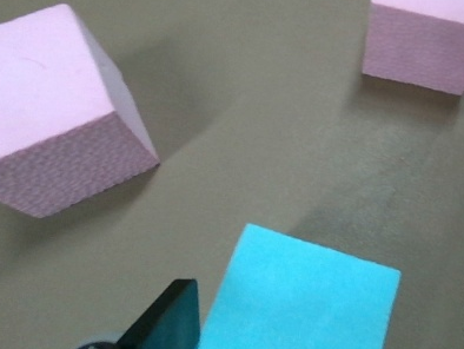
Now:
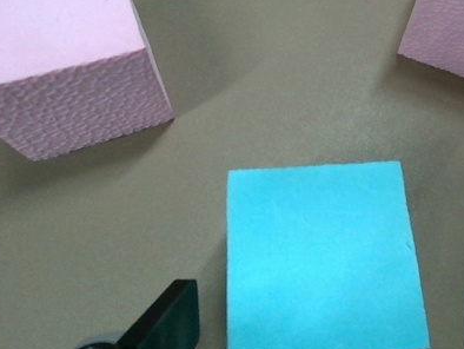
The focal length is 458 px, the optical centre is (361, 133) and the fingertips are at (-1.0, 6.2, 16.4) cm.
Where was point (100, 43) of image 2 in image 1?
[75, 111]
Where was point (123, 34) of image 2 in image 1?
[94, 101]
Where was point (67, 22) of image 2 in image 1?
[46, 97]
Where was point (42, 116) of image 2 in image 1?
[37, 180]
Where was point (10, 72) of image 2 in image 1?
[0, 149]
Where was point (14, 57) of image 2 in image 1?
[3, 135]
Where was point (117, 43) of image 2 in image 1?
[89, 109]
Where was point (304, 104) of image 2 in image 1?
[277, 133]
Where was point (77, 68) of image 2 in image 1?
[57, 137]
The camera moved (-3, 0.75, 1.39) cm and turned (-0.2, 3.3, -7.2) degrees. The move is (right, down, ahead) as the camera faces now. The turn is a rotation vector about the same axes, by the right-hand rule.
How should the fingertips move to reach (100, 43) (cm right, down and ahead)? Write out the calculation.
In image 1: (75, 111)
Lens distortion: small
Without the rotation = (75, 111) rotated by (0.2, -3.3, 7.2) degrees = (42, 70)
Shift in x = 42 - 100 = -58 px
Pixels from centre = 42 - 361 = -319 px
Depth = (focal length · move right - pixels from centre · move ahead) / shift = (458 · (-3) - (-319) · 1.39) / (-58) = (-1374 - (-443.41)) / (-58) = -930.59 / (-58) = 16.0 cm
Right of the camera = (x - centre x) · depth / focal length = (100 - 361) · 16.0 / 458 = -9.1 cm
Down from the camera = (y - centre y) · depth / focal length = (43 - 133) · 16.0 / 458 = -3.1 cm
From the fingertips = (right, down, depth) - fingertips = (-9.1, -3.1, 16.0) - (-1.0, 6.2, 16.4) = (-8.1, -9.3, -0.4) cm
Would the fingertips close on that exact spot? no
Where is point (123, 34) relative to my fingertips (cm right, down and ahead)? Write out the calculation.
In image 1: (94, 101)
Lens distortion: small
Without the rotation = (94, 101) rotated by (0.2, -3.3, 7.2) degrees = (64, 62)
Shift in x = 64 - 123 = -59 px
Pixels from centre = 64 - 361 = -297 px
Depth = (focal length · move right - pixels from centre · move ahead) / shift = (458 · (-3) - (-297) · 1.39) / (-59) = (-1374 - (-412.83)) / (-59) = -961.17 / (-59) = 16.3 cm
Right of the camera = (x - centre x) · depth / focal length = (123 - 361) · 16.3 / 458 = -8.5 cm
Down from the camera = (y - centre y) · depth / focal length = (34 - 133) · 16.3 / 458 = -3.5 cm
From the fingertips = (right, down, depth) - fingertips = (-8.5, -3.5, 16.3) - (-1.0, 6.2, 16.4) = (-7.5, -9.7, -0.1) cm
Would the fingertips close on that exact spot? no
